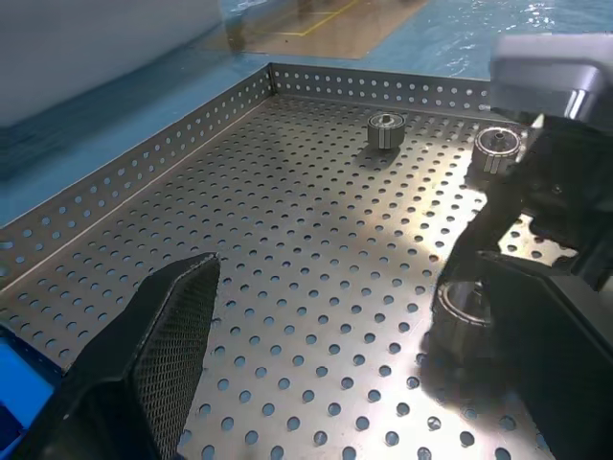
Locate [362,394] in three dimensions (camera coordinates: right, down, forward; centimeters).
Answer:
(2.8, 8.3, 18.7)

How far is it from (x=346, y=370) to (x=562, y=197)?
131mm

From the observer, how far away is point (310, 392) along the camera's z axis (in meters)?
0.193

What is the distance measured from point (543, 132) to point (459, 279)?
0.079m

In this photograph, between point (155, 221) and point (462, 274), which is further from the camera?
point (155, 221)

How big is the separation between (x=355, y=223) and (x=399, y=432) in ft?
0.493

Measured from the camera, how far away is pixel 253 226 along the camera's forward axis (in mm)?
297

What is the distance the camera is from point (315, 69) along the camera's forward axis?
0.445 meters

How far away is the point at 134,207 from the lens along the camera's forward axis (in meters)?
0.336

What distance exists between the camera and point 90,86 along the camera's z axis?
22.32 inches

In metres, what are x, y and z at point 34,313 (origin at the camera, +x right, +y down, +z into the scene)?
(-0.189, 0.058, 0.257)

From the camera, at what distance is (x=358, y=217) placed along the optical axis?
29.1 centimetres

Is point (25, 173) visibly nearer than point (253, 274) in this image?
No

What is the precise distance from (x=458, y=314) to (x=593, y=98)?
10.3 centimetres

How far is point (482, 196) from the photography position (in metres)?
0.293

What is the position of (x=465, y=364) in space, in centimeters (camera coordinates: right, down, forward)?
(8.2, 7.0, 19.2)

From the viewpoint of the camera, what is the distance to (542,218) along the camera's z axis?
0.177m

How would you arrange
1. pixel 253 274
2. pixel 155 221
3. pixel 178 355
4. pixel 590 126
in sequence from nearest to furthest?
1. pixel 178 355
2. pixel 590 126
3. pixel 253 274
4. pixel 155 221

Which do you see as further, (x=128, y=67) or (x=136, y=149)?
(x=128, y=67)

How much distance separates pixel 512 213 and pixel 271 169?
8.90 inches

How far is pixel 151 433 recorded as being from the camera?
6.2 centimetres

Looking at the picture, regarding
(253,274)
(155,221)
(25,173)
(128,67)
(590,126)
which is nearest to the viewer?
(590,126)

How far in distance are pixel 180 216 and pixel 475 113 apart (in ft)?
1.018
